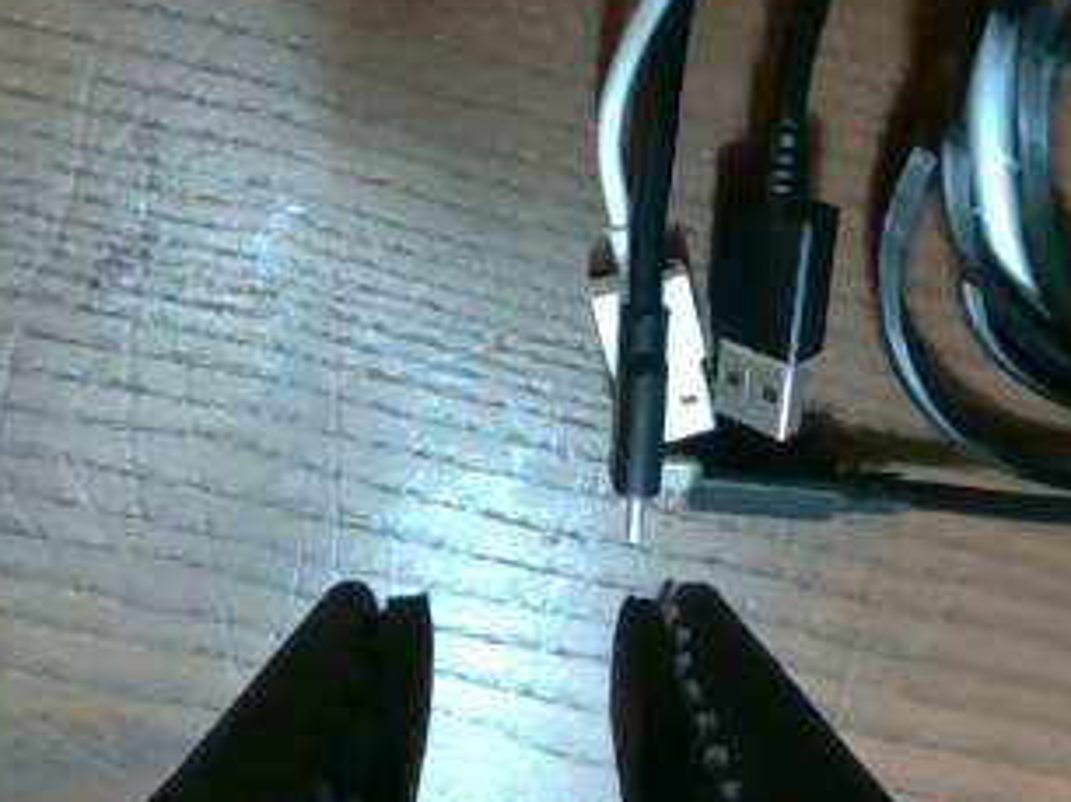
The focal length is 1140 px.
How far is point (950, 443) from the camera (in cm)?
16.9
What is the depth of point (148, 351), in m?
0.157
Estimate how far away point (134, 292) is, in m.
0.154
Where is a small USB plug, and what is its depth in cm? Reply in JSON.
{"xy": [778, 239], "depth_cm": 14.8}
